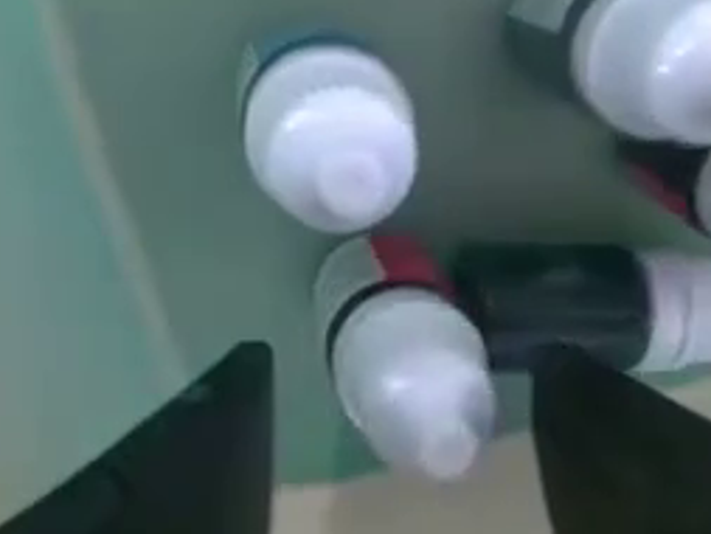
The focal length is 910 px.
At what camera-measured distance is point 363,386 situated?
102mm

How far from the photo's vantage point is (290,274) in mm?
136

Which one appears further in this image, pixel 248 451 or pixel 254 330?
pixel 254 330

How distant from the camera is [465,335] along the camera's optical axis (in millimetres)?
106

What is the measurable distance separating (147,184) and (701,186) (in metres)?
0.073

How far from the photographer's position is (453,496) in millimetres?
156

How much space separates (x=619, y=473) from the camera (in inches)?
3.25

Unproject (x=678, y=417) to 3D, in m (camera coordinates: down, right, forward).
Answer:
(0.013, 0.029, 0.084)

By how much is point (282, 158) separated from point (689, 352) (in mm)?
66

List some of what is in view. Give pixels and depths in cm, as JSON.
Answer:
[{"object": "red-filled food coloring bottle", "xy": [406, 361], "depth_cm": 10.0}, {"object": "green tray", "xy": [51, 164], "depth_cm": 12.5}]

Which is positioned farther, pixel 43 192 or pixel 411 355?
pixel 43 192

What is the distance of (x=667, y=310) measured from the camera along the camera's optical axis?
12.4 centimetres

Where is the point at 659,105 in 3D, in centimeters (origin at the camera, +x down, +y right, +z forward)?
(-1.7, 3.2, 9.7)

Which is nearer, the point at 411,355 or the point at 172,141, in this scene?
the point at 411,355

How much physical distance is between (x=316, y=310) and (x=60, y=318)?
4.0 centimetres

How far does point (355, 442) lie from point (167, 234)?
0.152 feet

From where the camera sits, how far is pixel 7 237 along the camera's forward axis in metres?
0.128

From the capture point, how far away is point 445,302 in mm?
111
